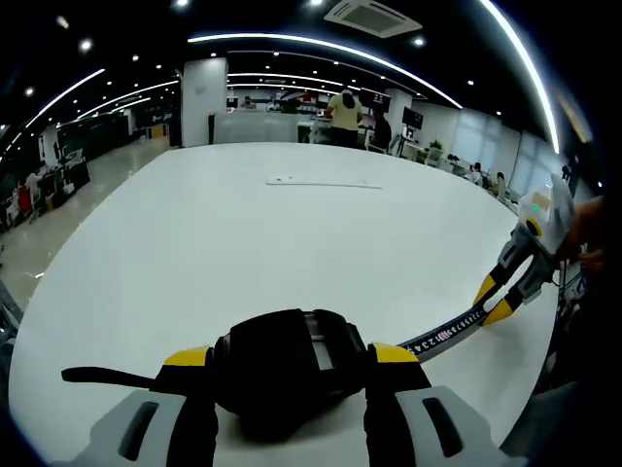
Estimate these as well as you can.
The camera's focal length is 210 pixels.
40 centimeters: is pixel 160,243 farther than that from the camera? (yes/no)
Answer: no
3 centimeters: is the tape measure case near 293,370 farther than that from the camera? (yes/no)
Answer: yes
10 centimeters: is pixel 418,281 farther than that from the camera? (yes/no)
Answer: yes
900 centimeters: is pixel 453,120 farther than that from the camera? (yes/no)
Answer: no
8 centimeters: is pixel 362,310 farther than that from the camera? (yes/no)
Answer: yes
200 centimeters: is pixel 368,91 farther than that from the camera? (yes/no)
Answer: yes
